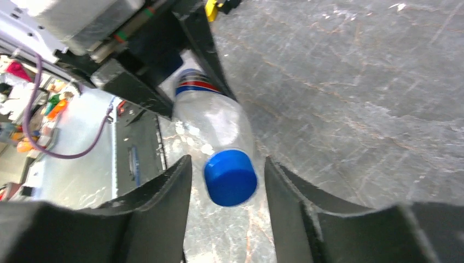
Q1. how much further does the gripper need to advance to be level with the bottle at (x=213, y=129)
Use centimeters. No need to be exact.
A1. 2 cm or so.

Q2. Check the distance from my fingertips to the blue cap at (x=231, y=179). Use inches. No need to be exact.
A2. Roughly 1 in.

